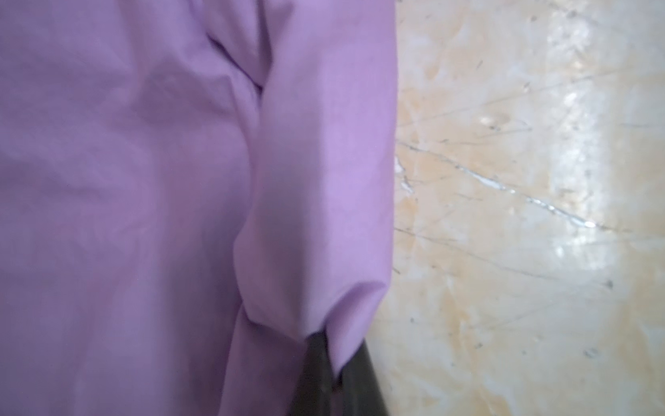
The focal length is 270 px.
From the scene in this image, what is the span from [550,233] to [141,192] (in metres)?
0.177

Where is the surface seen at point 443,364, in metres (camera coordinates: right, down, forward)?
(0.042, 0.055, 0.103)

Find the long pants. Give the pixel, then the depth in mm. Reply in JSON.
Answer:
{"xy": [111, 167], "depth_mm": 138}

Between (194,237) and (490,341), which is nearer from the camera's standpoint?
(490,341)

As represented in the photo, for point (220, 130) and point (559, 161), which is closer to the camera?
point (559, 161)

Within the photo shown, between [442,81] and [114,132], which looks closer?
[442,81]

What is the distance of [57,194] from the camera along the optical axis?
0.473ft

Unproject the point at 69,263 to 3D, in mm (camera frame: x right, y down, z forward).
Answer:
(-144, 28, 149)

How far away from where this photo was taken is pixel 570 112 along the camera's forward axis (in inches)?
3.38

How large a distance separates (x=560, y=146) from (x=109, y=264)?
20.6cm

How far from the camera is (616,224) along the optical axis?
0.283ft

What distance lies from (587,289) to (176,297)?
167mm

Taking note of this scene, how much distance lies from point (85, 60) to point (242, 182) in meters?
0.107

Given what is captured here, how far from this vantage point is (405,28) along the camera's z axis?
3.71 inches

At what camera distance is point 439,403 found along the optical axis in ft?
0.346

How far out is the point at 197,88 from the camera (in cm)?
11.2

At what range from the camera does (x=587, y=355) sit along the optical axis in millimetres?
92

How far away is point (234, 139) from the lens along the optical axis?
0.370 ft
